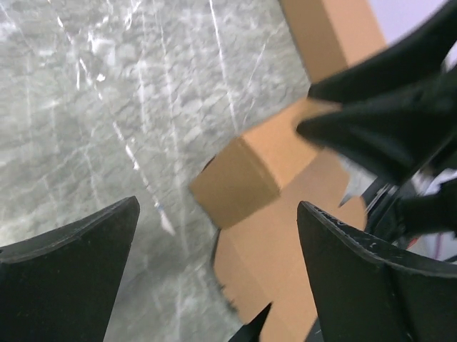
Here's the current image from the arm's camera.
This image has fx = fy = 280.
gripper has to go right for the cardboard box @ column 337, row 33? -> Yes
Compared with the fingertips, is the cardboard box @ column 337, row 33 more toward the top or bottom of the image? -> Top
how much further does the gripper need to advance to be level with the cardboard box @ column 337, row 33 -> 12.8 inches
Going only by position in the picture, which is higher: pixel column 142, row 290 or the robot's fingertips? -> The robot's fingertips
